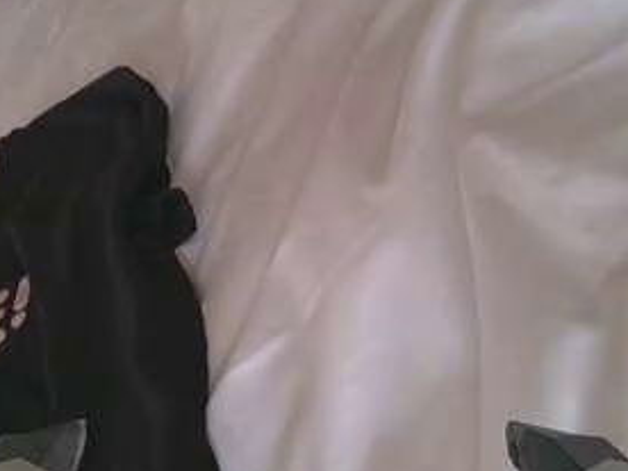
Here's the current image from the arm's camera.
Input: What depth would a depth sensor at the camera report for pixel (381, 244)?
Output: around 40.1 centimeters
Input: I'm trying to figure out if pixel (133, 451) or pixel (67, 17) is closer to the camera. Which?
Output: pixel (133, 451)
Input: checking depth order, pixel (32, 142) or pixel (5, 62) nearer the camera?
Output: pixel (32, 142)
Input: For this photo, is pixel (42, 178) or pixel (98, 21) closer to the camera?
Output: pixel (42, 178)
